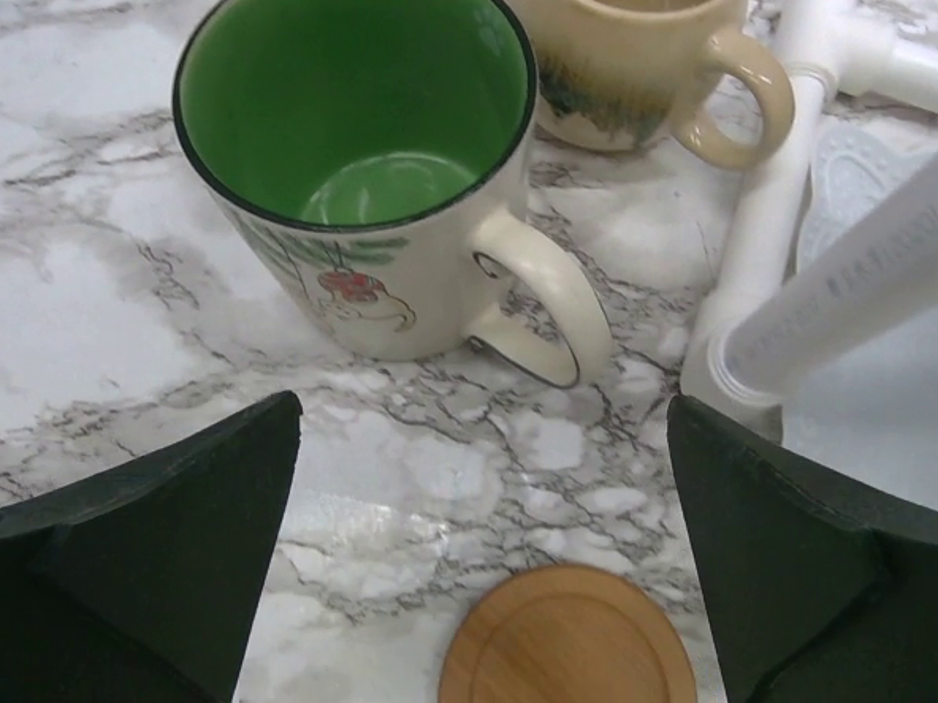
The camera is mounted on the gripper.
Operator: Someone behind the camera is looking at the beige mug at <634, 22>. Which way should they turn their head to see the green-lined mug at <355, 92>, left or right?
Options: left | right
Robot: left
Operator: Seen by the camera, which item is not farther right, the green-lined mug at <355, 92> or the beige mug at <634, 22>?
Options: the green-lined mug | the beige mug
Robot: the green-lined mug
